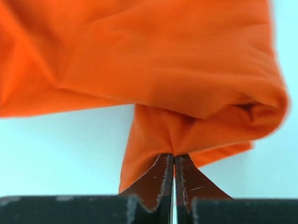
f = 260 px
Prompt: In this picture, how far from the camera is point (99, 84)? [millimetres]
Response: 193 mm

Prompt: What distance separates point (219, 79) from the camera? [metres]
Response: 0.139 m

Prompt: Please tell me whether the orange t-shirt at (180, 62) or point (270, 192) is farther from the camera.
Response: point (270, 192)

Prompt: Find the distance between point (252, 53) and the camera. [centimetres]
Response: 16.1 cm

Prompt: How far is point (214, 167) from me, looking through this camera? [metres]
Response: 0.221 m

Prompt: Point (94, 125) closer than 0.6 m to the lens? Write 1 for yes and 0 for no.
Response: 1

